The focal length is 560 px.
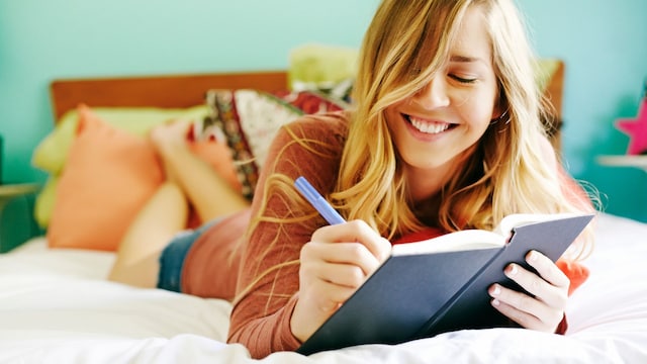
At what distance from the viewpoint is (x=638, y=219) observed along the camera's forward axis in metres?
2.03

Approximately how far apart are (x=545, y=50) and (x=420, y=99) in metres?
1.48

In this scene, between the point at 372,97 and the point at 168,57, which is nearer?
the point at 372,97

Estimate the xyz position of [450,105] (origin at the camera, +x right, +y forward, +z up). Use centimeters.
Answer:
(17, 75, 10)

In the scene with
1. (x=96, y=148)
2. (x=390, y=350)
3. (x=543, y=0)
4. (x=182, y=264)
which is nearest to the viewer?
(x=390, y=350)

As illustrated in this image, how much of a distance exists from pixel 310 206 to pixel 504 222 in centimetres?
29

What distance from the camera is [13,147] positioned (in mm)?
2068

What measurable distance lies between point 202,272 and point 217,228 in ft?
0.32

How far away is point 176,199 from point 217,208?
12 cm

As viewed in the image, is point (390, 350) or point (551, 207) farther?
point (551, 207)

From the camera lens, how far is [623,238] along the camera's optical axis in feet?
3.70

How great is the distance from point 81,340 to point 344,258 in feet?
1.08

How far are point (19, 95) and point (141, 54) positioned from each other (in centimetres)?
48

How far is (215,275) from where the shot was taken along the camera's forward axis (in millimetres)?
1075

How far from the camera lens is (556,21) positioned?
6.48 ft

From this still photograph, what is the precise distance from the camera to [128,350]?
1.86 feet

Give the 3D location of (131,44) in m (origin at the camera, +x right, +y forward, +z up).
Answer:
(-0.69, 2.01, 0.50)

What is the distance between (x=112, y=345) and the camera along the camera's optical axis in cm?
58

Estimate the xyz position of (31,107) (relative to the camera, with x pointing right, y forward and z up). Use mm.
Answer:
(-1074, 2047, 274)

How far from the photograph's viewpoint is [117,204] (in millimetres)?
1531

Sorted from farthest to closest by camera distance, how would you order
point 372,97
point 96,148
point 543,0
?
point 543,0 > point 96,148 > point 372,97

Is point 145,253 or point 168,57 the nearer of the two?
point 145,253

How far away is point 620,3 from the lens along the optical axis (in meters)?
1.95
